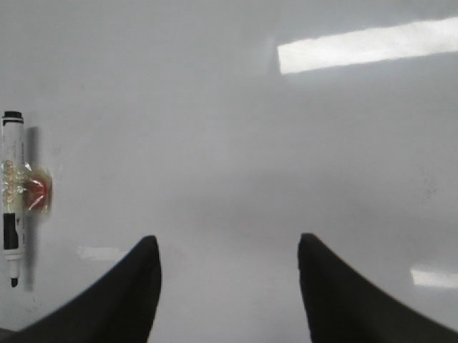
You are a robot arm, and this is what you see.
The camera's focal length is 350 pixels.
Suppose you drive the end effector forward by 300 mm. Would you still come up short of the marker @ (11, 121)? True or false?
Answer: False.
I need to line up with the marker @ (11, 121). How far sideways, in mm?
Answer: 184 mm left.
